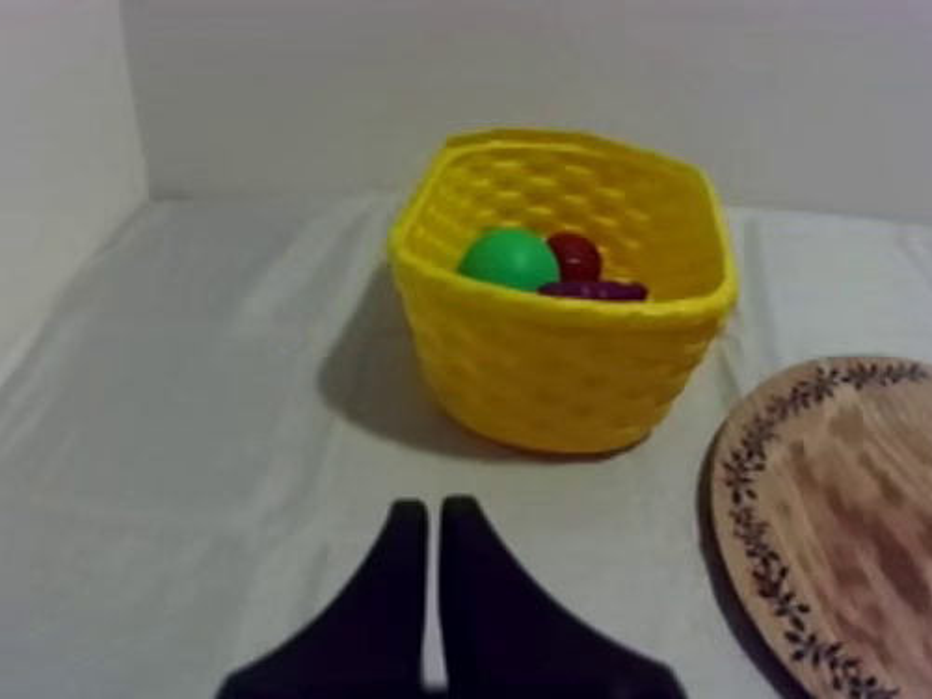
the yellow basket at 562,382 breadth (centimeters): 17
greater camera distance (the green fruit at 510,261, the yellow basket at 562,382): green fruit
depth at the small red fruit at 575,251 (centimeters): 50
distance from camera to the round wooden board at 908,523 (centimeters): 32
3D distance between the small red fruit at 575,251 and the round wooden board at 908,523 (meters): 0.29
